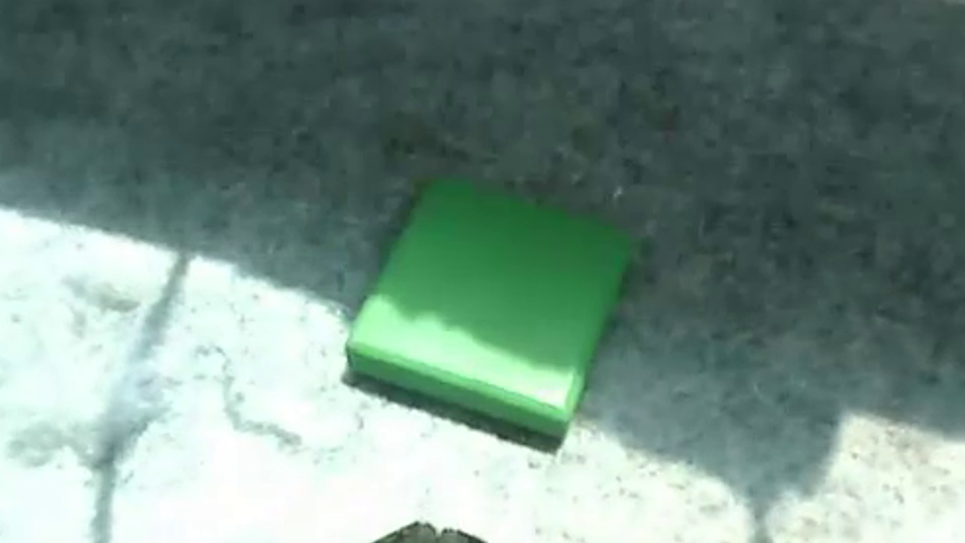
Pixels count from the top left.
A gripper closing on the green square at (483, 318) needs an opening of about 0.035m.
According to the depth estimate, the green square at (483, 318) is 0.134m from the camera.
